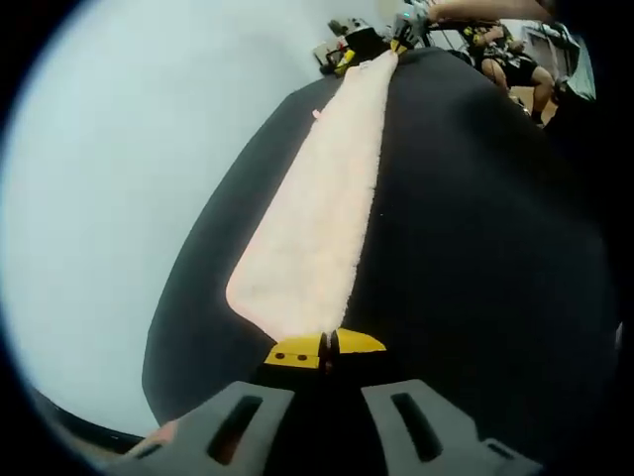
- shallower of the spot at pixel [176, 383] and the black worktop near [475, 258]: the black worktop near [475, 258]
- shallower of the spot at pixel [228, 112] and the spot at pixel [362, 294]: the spot at pixel [362, 294]
- shallower of the spot at pixel [410, 126] and the spot at pixel [222, 185]: the spot at pixel [410, 126]
- depth to the spot at pixel [360, 321]: 14 centimetres
- the spot at pixel [475, 185] depth (from camera): 15 centimetres
- the spot at pixel [222, 185]–the black worktop near [475, 258] distance: 56 centimetres
